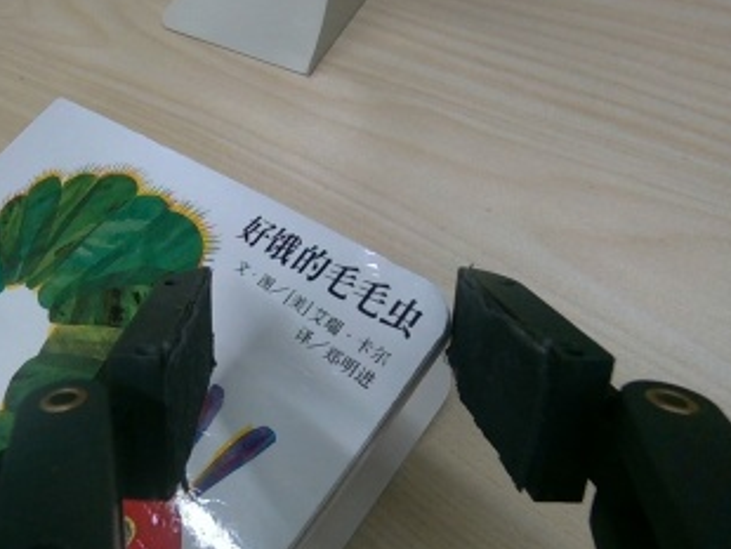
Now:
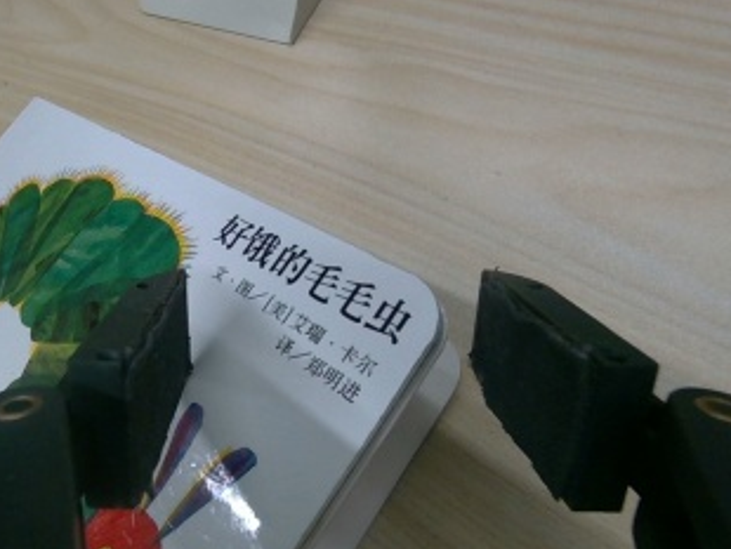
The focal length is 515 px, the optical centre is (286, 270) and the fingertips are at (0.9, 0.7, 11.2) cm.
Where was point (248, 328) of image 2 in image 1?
[268, 319]
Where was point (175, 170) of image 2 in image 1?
[199, 172]
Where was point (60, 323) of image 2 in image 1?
[79, 307]
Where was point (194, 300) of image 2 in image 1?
[217, 293]
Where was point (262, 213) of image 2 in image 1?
[285, 215]
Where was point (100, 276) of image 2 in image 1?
[122, 265]
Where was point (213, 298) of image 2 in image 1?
[235, 290]
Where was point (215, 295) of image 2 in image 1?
[238, 288]
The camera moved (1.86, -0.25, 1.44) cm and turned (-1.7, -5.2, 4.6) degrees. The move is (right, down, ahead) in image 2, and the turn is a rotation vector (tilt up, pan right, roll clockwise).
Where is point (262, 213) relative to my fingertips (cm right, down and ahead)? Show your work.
Match in image 1: (285, 215)
Lens distortion: small
With the camera's turn undone = (285, 215) rotated by (1.7, 5.2, -4.6) degrees = (327, 198)
Parallax in x = 327 - 262 = 65 px
Pixels from centre = 327 - 286 = 41 px
Depth = (focal length × move right - pixels from centre × move ahead) / parallax = (515 × 1.86 - 41 × 1.44) / 65 = (957.9 - 59.04) / 65 = 898.86 / 65 = 13.8 cm
Right of the camera = (x - centre x) × depth / focal length = (262 - 286) × 13.8 / 515 = -0.6 cm
Down from the camera = (y - centre y) × depth / focal length = (213 - 270) × 13.8 / 515 = -1.5 cm
Offset = (right, down, depth) - fingertips = (-0.6, -1.5, 13.8) - (0.9, 0.7, 11.2) = (-1.5, -2.2, 2.6) cm
Would closing now pinch that exact spot? no
